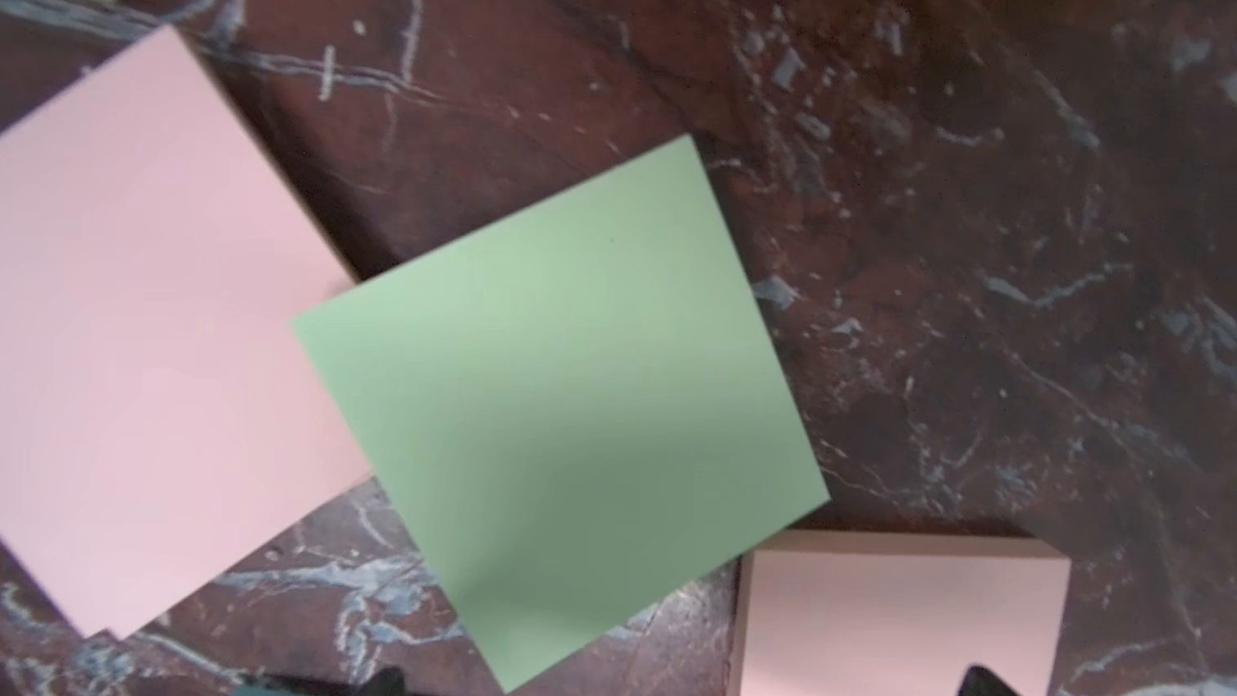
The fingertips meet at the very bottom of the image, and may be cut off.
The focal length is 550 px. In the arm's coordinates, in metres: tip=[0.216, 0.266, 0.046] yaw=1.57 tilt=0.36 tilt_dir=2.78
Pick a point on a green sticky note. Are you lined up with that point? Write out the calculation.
Green sticky note: pixel (564, 405)
Where the gripper would land: (662, 584)
Gap right in the image ≈ -0.020 m
Gap up in the image ≈ 0.043 m
Image right, in the arm's axes = (cos(yaw), sin(yaw)) = (cos(1.57), sin(1.57)) = (0.001, 1.000)
Image up, in the arm's axes = (-sin(yaw), cos(yaw)) = (-1.000, 0.001)
Move = gap right × image right + gap up × image up = -0.020 × (0.001, 1.000) + 0.043 × (-1.000, 0.001) = (-0.043, -0.020) m
New position = tip + move = (0.216, 0.266) + (-0.043, -0.020) = (0.173, 0.246) m
Length of the move = √((-0.043)² + (-0.020)²) = 0.047 m
Lined up (within 0.02 m)? 0.047 ≥ 0.02, so no
